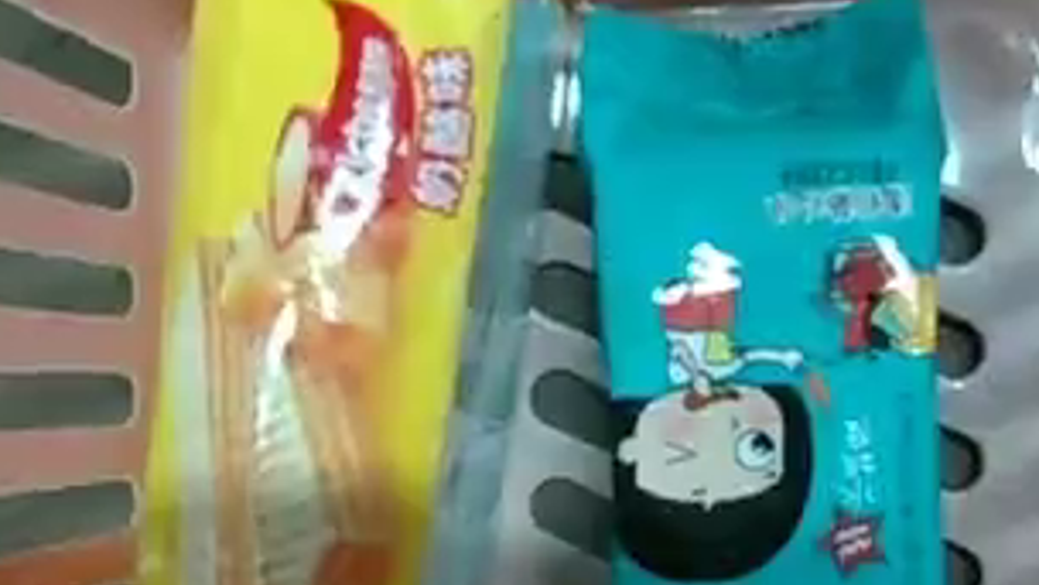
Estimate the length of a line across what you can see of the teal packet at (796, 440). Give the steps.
Physical span: about 4.4 cm
Endpoints: (611, 445), (936, 437)
Span in the image = sqrt((936 - 611)^2 + (445 - 437)^2) = 325 px
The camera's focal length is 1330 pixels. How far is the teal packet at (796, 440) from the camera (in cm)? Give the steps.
Distance from the camera = focal length * physical span / span in the image = 1330 * 4.4 / 325 = 18.0 cm
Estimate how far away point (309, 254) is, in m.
0.128
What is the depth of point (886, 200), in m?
0.181
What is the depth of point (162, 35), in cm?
21.7
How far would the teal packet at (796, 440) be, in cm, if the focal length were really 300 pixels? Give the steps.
Distance from the camera = focal length * physical span / span in the image = 300 * 4.4 / 325 = 4.1 cm
